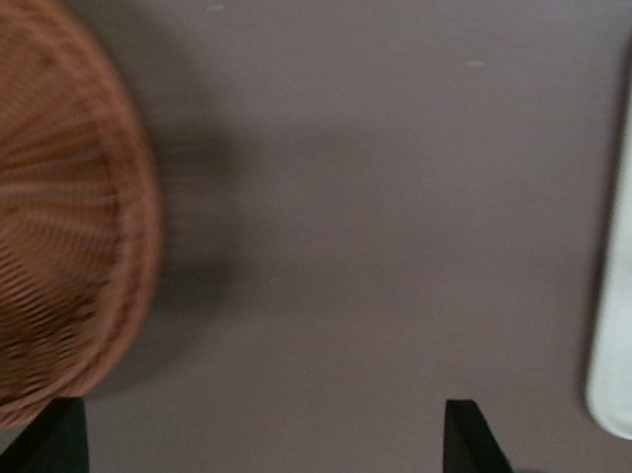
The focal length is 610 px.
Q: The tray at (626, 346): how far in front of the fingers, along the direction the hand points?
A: 203 mm
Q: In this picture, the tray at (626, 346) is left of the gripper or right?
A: right
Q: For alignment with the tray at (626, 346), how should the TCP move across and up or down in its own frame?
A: right 206 mm, down 65 mm
